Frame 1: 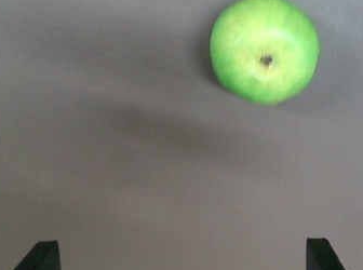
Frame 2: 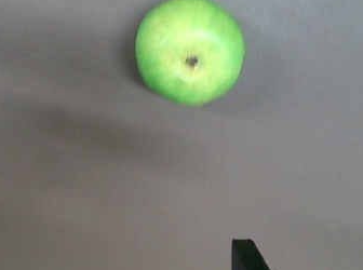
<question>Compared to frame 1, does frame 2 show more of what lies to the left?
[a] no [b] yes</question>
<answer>[a] no</answer>
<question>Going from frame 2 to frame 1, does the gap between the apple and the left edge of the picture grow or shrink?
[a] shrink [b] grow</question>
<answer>[b] grow</answer>
